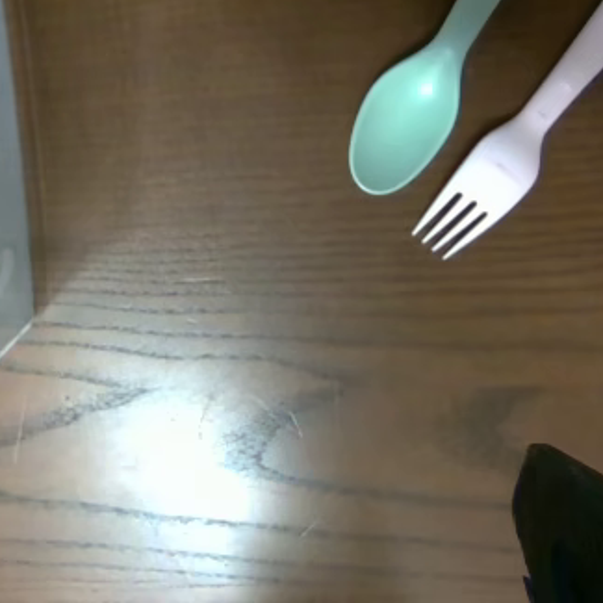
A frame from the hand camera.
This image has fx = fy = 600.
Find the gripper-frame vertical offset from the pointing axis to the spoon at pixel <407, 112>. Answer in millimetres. Up: 31 mm.
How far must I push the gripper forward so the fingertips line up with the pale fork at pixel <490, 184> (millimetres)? 143 mm.
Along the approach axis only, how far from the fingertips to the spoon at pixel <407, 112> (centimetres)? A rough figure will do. 15 cm.
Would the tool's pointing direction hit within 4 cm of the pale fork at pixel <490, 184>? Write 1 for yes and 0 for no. 0
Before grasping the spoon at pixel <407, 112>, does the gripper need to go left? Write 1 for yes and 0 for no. 0
